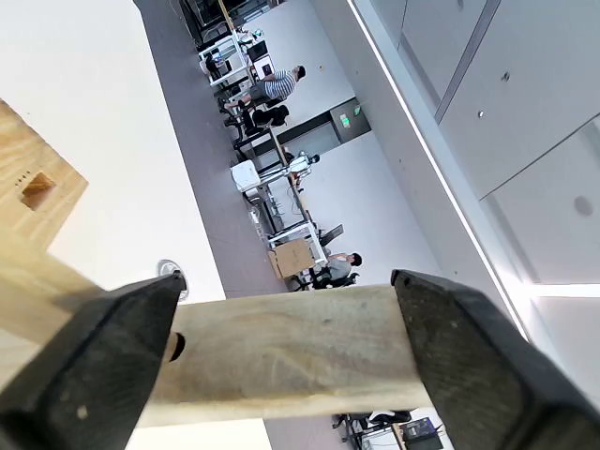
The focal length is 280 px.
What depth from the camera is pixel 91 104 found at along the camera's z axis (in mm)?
306

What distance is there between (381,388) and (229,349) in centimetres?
4.6

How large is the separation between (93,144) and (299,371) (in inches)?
12.62

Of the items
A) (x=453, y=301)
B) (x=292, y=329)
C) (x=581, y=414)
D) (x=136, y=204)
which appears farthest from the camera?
(x=136, y=204)

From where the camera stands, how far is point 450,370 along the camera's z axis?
70 millimetres

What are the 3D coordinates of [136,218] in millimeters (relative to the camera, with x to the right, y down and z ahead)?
(-168, -34, 304)

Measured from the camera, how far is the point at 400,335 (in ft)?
0.283

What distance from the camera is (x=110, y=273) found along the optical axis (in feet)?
0.806

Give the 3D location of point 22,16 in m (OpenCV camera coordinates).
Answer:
(-0.256, -0.221, 0.256)

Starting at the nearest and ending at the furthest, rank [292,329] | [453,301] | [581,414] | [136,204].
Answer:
[581,414] → [453,301] → [292,329] → [136,204]

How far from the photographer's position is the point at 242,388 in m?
0.083

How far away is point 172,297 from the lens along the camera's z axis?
0.273ft

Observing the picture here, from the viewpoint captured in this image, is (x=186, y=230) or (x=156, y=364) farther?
(x=186, y=230)

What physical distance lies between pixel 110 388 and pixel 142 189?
12.44 inches

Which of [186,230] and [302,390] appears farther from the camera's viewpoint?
[186,230]

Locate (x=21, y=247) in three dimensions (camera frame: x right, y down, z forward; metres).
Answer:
(-0.080, -0.001, 0.083)

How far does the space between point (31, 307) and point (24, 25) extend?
1.097 ft

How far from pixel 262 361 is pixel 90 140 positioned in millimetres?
313

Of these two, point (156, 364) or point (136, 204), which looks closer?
point (156, 364)

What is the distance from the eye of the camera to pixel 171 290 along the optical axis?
3.29 inches

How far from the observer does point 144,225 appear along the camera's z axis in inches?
12.32

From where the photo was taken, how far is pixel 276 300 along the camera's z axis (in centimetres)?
9.7

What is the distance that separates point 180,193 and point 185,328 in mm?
354
